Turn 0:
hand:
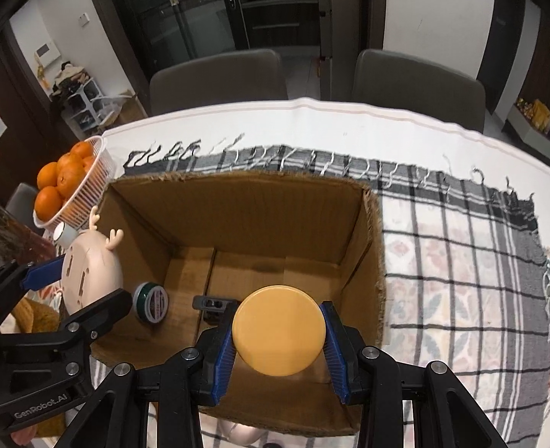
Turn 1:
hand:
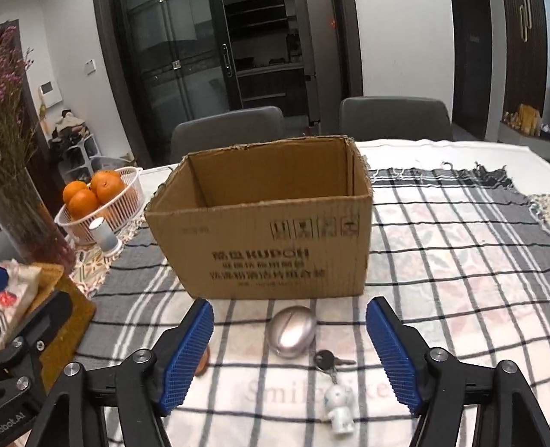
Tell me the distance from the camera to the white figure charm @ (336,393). 19.8 cm
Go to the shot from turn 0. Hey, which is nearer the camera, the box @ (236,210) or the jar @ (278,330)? the jar
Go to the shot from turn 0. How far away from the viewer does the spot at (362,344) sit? 7.7 cm
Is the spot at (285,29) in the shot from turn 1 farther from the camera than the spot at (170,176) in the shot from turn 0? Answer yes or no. yes
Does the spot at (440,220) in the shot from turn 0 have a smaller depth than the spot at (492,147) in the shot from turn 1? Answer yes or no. yes
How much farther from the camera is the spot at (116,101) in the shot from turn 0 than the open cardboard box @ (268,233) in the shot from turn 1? 94.5 cm
